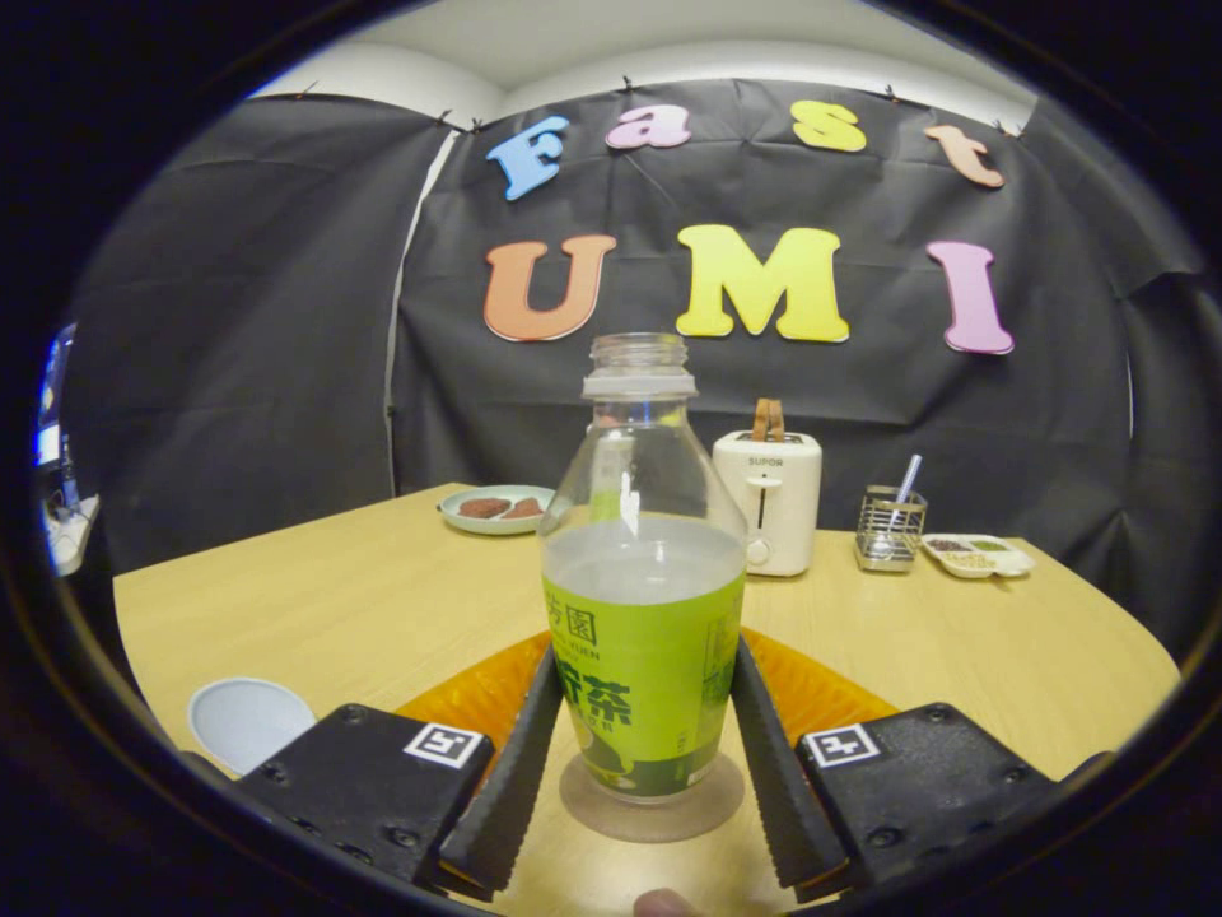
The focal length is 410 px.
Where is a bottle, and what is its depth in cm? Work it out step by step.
Location: (643, 530)
Edges: (542, 568), (744, 568)
Size in the image = 744 − 542 = 202 px
Physical size ≈ 5.4 cm
Depth = focal length × physical size ÷ size in the image = 410 × 5.4 ÷ 202 = 11.0 cm
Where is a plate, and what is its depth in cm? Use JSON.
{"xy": [507, 492], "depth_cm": 70.3}
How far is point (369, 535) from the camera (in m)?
0.52
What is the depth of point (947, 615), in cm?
29.9
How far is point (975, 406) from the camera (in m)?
0.56
